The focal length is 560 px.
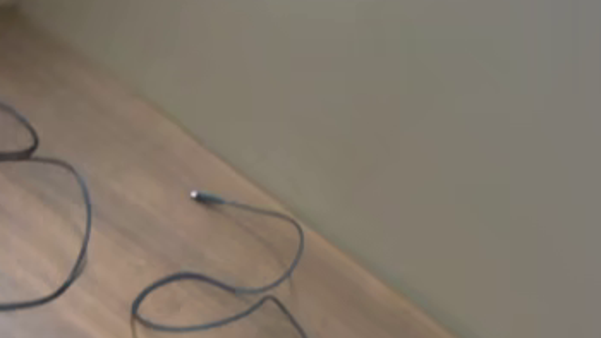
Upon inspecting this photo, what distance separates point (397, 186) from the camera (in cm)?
75.6

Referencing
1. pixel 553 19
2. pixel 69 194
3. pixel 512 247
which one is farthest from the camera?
pixel 512 247

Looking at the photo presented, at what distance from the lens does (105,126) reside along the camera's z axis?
0.70 meters

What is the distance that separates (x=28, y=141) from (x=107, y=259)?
174mm

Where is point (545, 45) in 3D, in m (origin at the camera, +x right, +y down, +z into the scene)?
(0.284, -0.143, 0.653)

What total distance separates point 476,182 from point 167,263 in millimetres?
405

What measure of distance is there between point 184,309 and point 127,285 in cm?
6.0

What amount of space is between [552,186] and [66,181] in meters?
0.58

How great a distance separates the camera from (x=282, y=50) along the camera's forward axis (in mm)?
739

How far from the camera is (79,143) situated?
0.65m

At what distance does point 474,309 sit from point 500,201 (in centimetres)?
16.7

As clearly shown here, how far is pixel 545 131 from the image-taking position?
68.3 centimetres

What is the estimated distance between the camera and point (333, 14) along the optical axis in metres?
0.71

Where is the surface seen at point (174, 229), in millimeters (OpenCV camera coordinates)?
(-142, 68, 623)

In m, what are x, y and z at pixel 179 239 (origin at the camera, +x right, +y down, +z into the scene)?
(-0.134, 0.078, 0.614)

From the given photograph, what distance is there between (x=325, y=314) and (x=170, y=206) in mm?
223

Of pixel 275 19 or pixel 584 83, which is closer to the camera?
pixel 584 83

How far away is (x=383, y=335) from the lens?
0.69 metres

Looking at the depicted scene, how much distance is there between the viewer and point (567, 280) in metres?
0.73

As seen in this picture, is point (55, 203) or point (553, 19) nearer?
point (55, 203)

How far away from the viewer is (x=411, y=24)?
2.251ft

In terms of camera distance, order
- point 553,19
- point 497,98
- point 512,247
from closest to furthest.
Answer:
point 553,19 < point 497,98 < point 512,247

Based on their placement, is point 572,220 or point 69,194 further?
point 572,220
